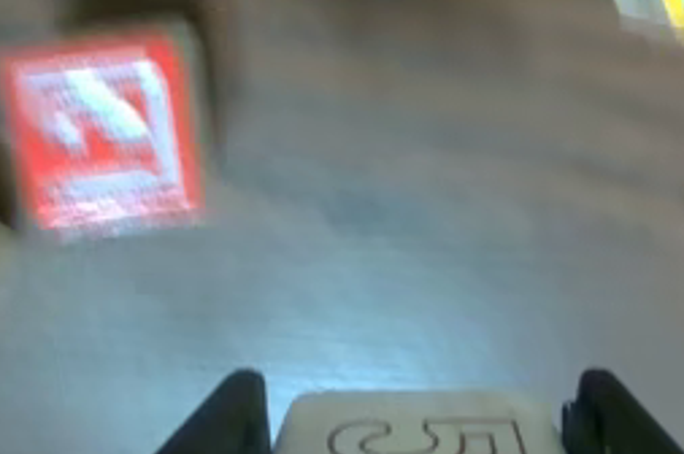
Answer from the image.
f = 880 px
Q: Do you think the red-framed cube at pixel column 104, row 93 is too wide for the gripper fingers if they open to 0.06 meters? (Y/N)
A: N.
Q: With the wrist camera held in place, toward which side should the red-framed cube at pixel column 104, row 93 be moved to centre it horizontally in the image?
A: Right.
